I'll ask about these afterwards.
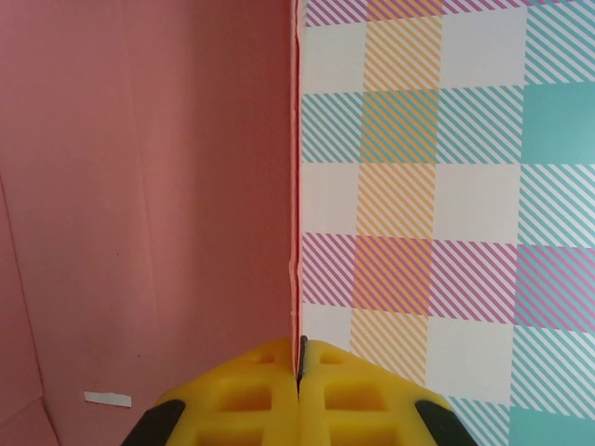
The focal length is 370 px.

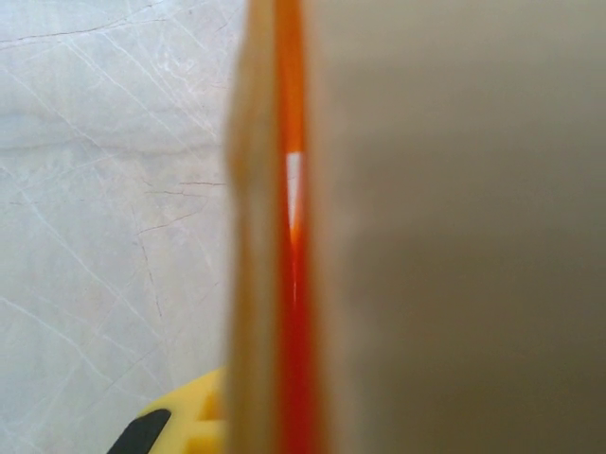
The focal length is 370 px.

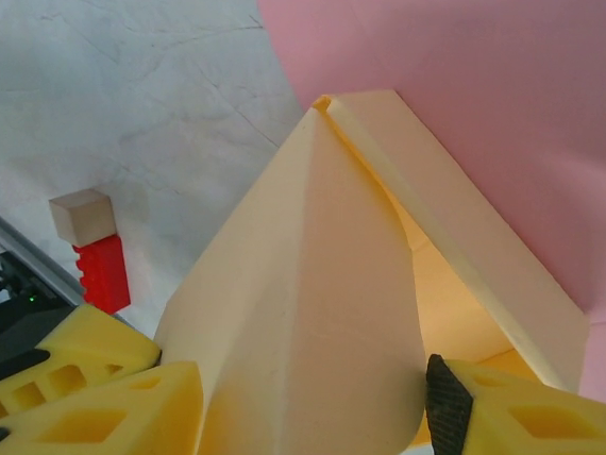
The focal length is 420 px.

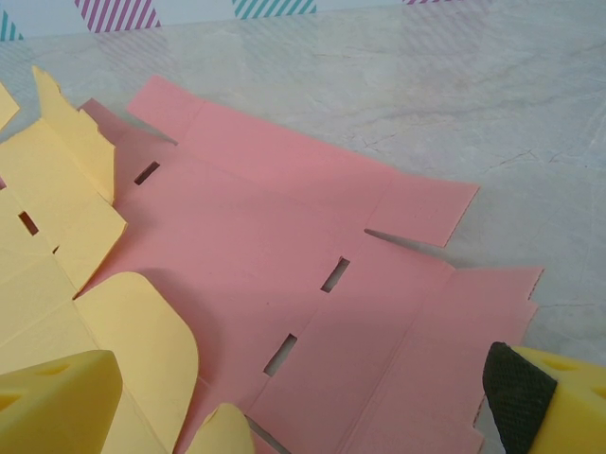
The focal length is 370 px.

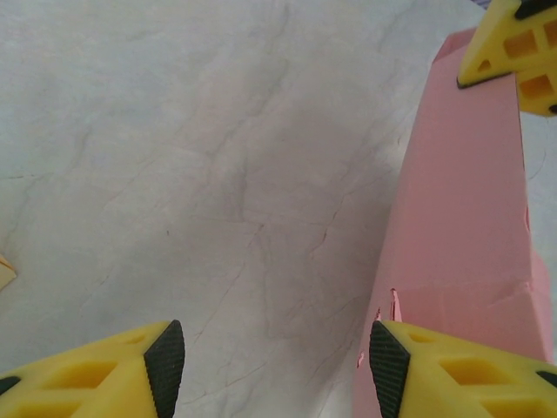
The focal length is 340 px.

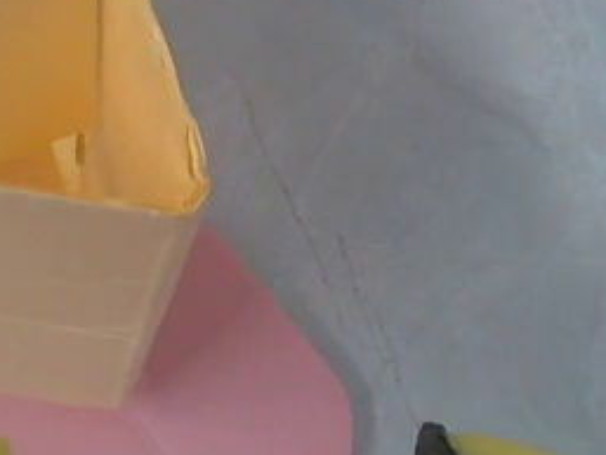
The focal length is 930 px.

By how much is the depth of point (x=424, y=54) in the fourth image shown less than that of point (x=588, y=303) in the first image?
63 millimeters
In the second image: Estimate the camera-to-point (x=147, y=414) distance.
61 millimeters
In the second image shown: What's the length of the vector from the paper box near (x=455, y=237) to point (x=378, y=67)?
68 millimeters
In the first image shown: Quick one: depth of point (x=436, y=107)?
422 millimeters
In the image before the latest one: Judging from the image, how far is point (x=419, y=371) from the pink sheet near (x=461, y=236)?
48 millimeters
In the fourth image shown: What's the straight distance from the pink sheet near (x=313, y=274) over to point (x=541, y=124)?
184 millimeters
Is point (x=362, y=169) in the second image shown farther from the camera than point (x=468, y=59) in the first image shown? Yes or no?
no
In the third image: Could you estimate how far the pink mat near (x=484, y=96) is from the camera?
132 millimeters
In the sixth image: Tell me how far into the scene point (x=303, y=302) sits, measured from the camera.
212 millimeters
